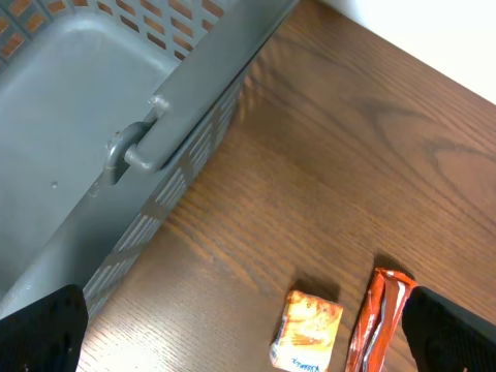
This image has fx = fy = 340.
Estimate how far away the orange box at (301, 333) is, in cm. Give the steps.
True span: about 5.2 cm
Opposite edges: (281, 327), (333, 343)
Apparent span = sqrt((333 - 281)^2 + (343 - 327)^2) = 54 px
Depth = focal length * true span / apparent span = 340 * 5.2 / 54 = 32.7 cm
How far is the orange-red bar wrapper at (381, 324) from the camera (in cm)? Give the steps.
True span: about 3.7 cm
Opposite edges: (359, 317), (394, 329)
Apparent span = sqrt((394 - 359)^2 + (329 - 317)^2) = 37 px
Depth = focal length * true span / apparent span = 340 * 3.7 / 37 = 34.0 cm
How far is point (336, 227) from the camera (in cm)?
37.9
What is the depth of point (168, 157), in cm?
16.4
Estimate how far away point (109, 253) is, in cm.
15.6
